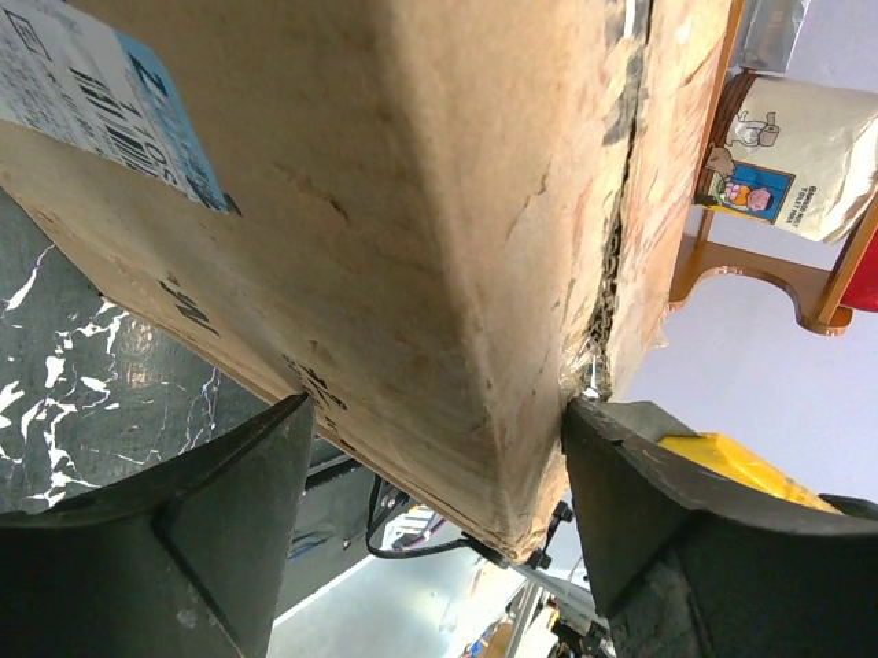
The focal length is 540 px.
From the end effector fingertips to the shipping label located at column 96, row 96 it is 10.1 cm.
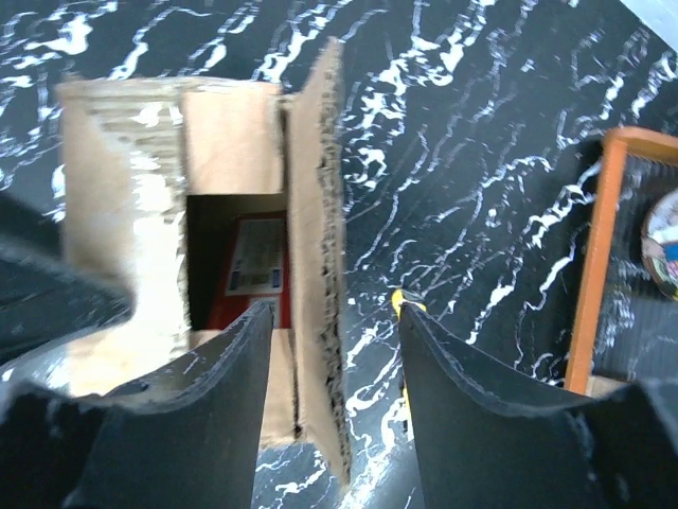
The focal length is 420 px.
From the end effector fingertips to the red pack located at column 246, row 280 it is 14.3 cm.
